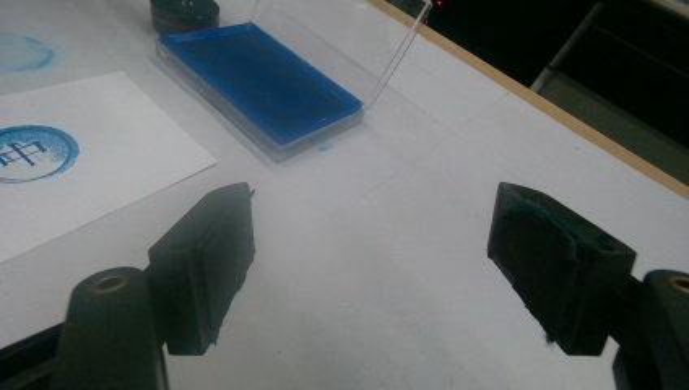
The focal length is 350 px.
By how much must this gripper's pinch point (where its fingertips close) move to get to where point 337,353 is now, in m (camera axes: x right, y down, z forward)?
(-0.012, 0.063, 0.041)

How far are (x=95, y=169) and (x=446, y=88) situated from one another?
30.9 centimetres

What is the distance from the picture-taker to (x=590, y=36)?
1335mm

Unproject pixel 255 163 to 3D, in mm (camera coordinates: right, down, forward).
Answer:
(-54, -19, 216)

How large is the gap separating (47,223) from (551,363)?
0.821 ft

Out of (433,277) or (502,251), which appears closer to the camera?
(502,251)

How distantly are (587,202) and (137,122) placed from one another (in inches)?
13.34

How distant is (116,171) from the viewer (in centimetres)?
18.4

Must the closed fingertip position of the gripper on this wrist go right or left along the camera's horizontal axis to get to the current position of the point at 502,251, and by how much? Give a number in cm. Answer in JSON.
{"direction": "right", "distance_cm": 3.2}

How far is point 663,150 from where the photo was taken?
4.452 feet

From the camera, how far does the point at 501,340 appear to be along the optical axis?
180 millimetres

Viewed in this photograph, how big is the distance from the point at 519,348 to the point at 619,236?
0.160 m

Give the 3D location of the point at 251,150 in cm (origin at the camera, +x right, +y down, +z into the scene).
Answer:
(-5.8, -2.8, 22.2)

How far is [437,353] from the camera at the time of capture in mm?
166

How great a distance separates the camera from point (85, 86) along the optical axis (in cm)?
22.0

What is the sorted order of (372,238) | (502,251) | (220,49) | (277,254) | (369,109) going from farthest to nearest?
1. (369,109)
2. (220,49)
3. (372,238)
4. (277,254)
5. (502,251)

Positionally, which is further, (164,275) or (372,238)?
(372,238)

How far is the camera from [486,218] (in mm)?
241

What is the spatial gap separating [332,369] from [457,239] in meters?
0.114

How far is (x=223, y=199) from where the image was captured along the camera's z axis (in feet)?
0.285

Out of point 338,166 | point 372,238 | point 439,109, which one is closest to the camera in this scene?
point 372,238

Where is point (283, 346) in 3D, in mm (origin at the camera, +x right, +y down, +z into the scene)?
(-25, 64, 149)

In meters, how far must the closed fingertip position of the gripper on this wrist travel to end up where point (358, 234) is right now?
0.090

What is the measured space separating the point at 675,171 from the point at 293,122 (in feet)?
5.681

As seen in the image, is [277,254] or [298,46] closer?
[277,254]

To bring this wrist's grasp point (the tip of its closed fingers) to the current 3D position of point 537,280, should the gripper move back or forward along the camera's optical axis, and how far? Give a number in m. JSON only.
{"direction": "back", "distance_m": 0.033}

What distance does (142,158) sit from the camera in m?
0.194
